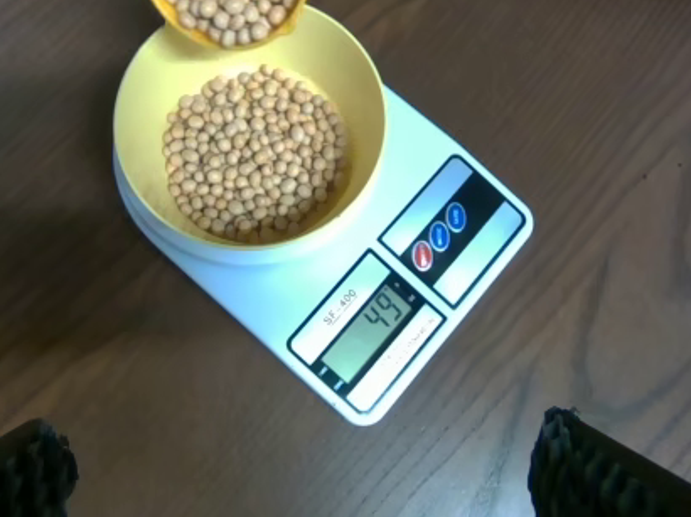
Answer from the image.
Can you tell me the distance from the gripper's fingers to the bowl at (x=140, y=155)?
roughly 190 mm

